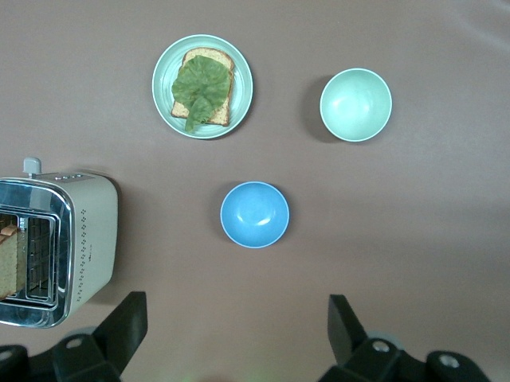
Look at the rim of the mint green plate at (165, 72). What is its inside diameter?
18.9 centimeters
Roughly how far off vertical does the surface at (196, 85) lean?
86 deg
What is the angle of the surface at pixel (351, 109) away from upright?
87 deg
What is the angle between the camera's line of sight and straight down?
7 deg
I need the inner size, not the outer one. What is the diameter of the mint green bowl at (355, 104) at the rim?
12.4 centimeters
